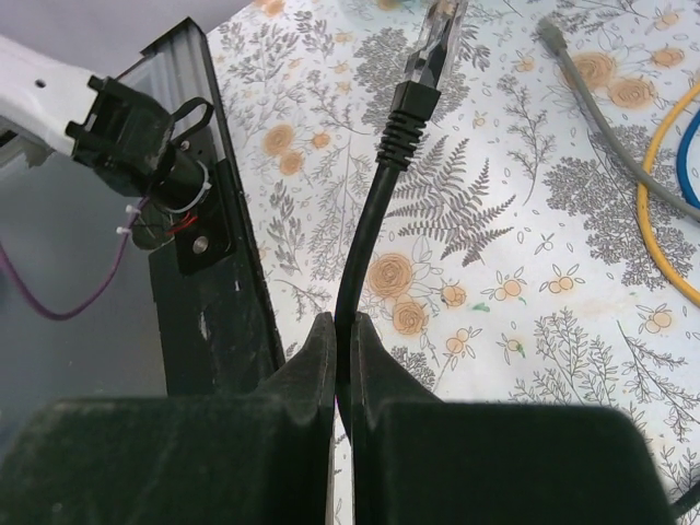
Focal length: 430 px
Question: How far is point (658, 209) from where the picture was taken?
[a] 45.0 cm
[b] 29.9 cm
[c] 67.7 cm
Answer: b

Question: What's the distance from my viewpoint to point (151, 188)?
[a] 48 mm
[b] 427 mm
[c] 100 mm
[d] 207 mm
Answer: b

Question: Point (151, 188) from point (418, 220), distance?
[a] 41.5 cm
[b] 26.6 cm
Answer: b

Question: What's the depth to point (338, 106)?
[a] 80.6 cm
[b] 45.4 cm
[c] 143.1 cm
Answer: b

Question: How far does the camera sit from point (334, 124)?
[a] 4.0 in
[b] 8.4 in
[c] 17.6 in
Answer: c

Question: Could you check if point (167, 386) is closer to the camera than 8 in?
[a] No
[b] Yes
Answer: a

